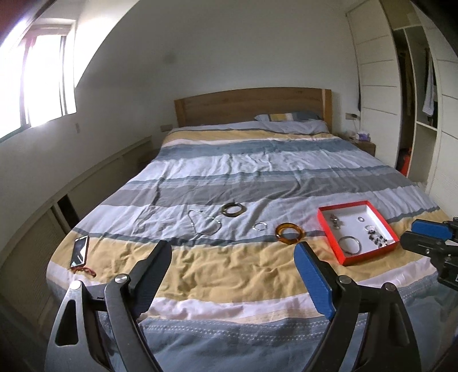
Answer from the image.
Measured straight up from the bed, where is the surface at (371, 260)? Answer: 0.0 cm
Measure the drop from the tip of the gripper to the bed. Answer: 24.5 cm
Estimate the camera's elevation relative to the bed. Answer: 34.1 cm
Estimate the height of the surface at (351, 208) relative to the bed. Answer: 1.7 cm
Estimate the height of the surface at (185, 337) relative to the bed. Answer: 2.0 cm
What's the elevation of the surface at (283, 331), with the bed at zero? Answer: 1.8 cm
